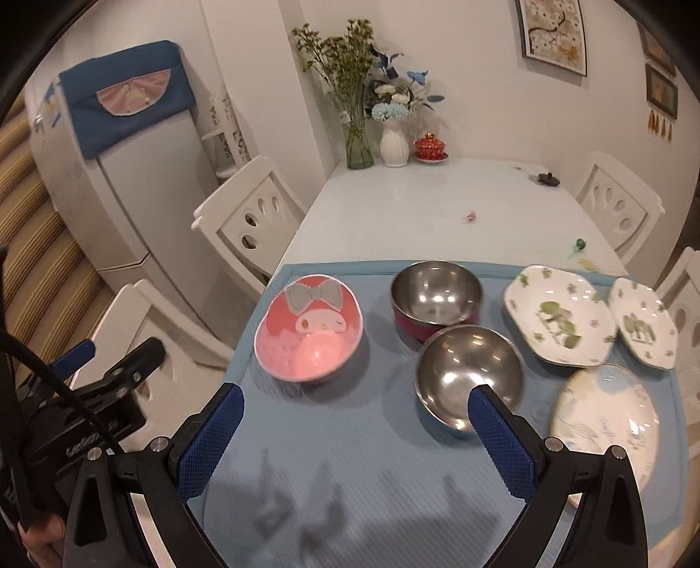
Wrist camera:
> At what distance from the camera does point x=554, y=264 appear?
About 400 mm from the camera.
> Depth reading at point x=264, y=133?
675 mm or so.
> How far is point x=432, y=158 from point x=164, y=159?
Around 944 mm, point to point.
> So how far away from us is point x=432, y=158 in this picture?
Looks like 736 mm.
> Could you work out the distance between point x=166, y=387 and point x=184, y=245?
It's about 725 mm.
